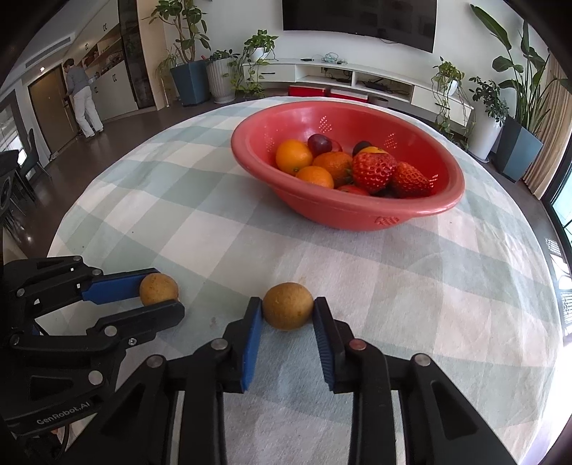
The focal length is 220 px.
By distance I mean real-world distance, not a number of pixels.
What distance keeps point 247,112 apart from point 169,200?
246mm

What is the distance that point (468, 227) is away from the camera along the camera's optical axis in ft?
0.550

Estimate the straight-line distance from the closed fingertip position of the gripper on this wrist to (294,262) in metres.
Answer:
0.035

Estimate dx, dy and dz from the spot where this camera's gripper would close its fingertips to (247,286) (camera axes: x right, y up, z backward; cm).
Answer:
(-2.7, 1.1, -1.2)

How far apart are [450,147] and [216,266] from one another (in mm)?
418

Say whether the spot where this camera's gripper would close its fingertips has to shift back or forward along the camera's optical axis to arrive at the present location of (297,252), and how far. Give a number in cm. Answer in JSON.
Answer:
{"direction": "forward", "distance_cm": 2.6}

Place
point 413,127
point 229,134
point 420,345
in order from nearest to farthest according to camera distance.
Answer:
point 420,345 → point 413,127 → point 229,134

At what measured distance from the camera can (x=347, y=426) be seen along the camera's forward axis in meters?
0.087

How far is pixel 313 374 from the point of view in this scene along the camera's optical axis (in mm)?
107

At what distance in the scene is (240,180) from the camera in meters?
0.208

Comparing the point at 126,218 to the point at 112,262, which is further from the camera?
the point at 126,218

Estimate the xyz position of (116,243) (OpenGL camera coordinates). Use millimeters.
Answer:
(-164, 5, -165)

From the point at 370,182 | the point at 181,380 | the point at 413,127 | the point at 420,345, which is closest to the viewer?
the point at 181,380

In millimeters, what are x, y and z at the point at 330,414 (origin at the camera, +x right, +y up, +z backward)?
(24, -90, -92)

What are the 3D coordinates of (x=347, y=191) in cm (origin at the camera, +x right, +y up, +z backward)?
(4.4, 4.1, -15.1)

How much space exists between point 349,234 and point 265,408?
133 millimetres

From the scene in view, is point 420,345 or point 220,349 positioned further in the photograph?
point 420,345

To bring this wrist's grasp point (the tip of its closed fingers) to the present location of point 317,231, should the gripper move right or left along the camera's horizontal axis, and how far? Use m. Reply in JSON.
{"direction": "right", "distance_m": 0.022}

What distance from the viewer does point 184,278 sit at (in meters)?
0.145

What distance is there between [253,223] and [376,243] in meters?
0.098

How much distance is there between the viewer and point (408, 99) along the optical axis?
128.8 cm

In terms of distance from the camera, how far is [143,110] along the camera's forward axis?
2.187 meters

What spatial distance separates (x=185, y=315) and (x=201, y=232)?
71 millimetres

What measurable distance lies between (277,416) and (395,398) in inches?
2.67

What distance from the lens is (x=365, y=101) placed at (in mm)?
1516

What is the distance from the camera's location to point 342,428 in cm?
8.6
